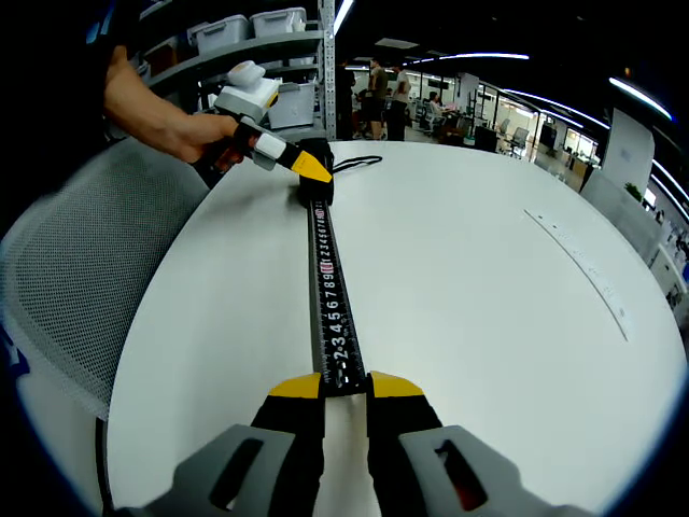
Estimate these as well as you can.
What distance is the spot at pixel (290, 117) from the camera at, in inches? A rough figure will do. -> 40 in.
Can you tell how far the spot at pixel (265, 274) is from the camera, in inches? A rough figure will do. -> 8 in.
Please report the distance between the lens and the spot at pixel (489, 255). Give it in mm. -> 220 mm.
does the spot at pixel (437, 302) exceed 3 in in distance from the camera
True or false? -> True.
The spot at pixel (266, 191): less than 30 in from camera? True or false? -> True.
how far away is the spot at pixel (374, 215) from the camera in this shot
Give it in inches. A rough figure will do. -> 11 in.
